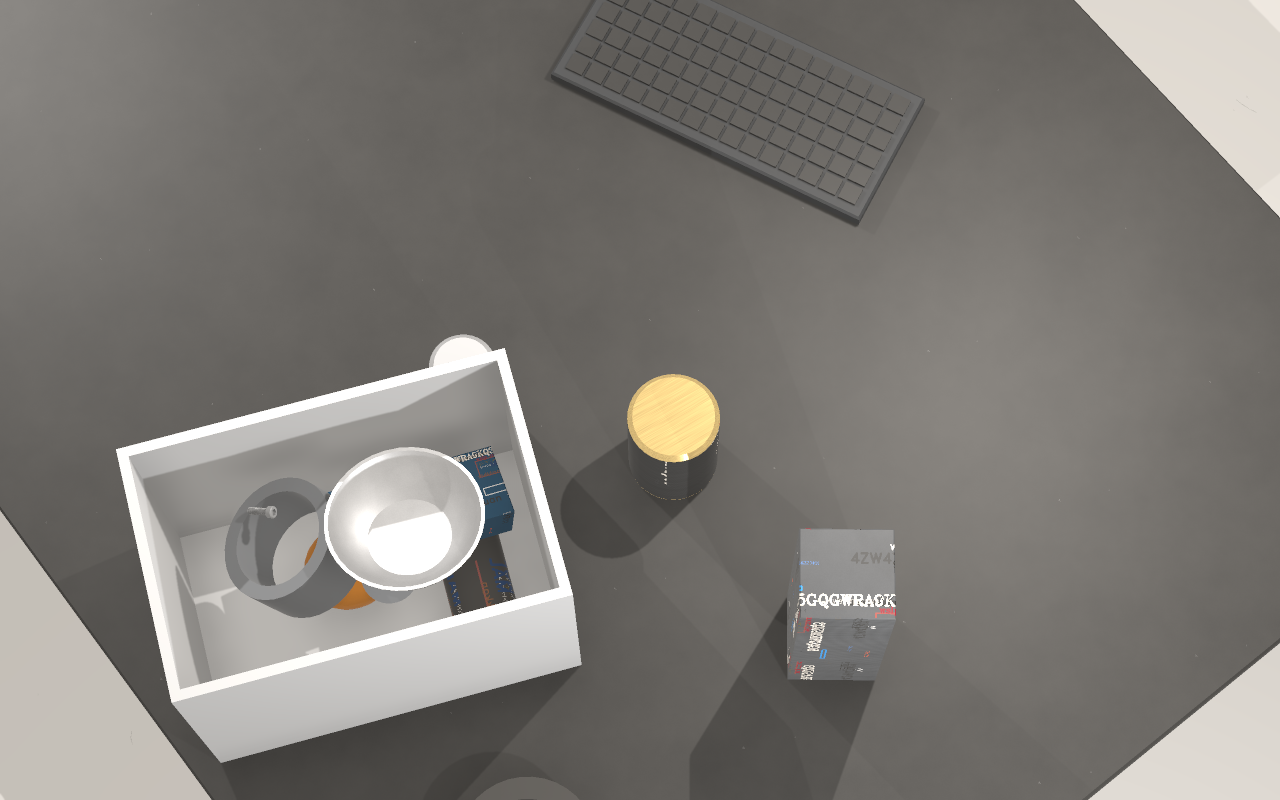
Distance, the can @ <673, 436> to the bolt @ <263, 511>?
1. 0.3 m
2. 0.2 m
1

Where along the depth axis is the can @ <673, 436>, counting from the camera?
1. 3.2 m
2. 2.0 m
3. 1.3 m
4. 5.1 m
2

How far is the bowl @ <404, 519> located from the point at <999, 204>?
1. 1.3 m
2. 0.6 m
2

